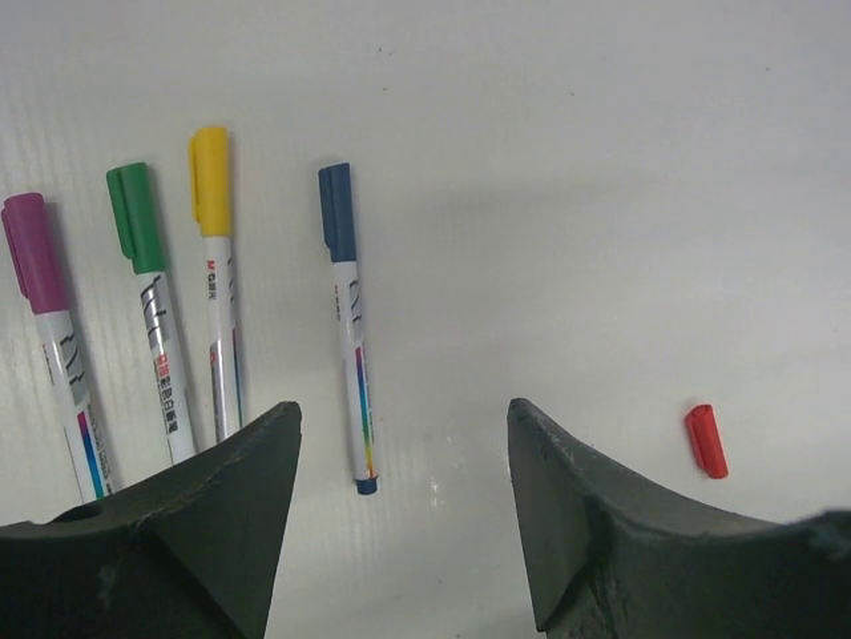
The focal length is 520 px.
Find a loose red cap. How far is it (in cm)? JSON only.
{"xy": [705, 441], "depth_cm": 27.9}
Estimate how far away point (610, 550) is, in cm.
6.8
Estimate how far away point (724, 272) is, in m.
0.29
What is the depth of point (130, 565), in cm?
6.1
